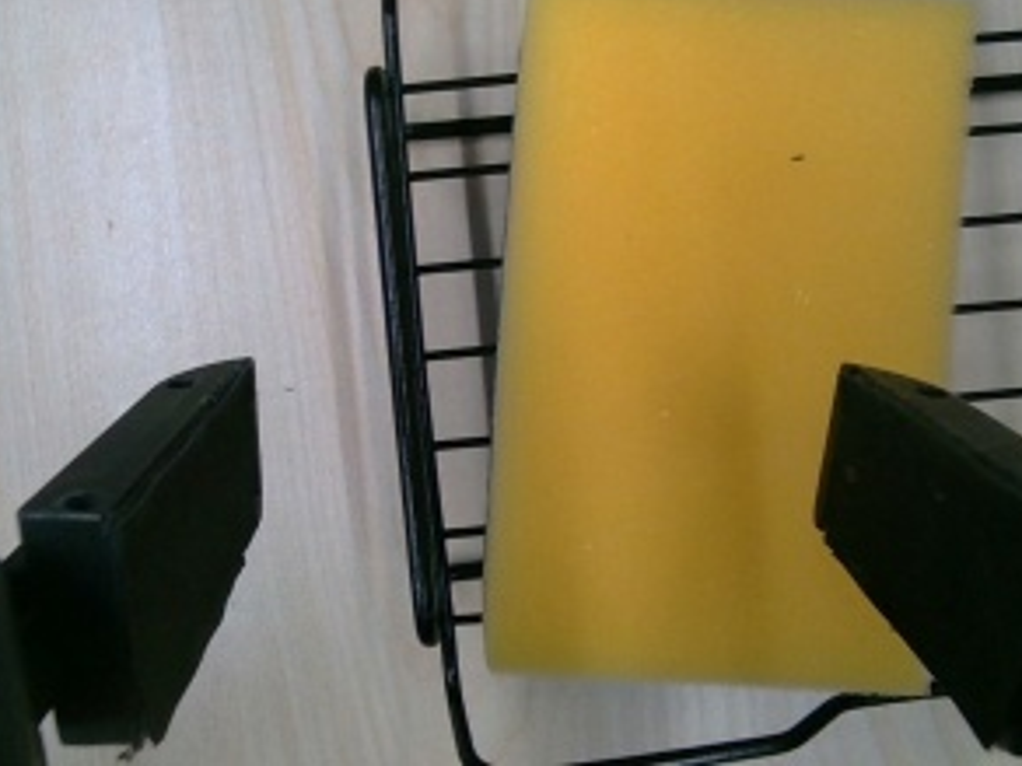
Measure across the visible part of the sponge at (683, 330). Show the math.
Real span ≈ 7.0 cm
Opposite edges: (503, 318), (947, 349)
Span in pixels = sqrt((947 - 503)^2 + (349 - 318)^2) = 445 px
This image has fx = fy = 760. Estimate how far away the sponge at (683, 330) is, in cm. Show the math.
Distance from the camera = focal length * real span / span in pixels = 760 * 7.0 / 445 = 12.0 cm
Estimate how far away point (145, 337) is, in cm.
18.4
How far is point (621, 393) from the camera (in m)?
0.12
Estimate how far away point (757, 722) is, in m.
0.19
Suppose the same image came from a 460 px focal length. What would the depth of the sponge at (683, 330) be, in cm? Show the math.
Distance from the camera = focal length * real span / span in pixels = 460 * 7.0 / 445 = 7.2 cm
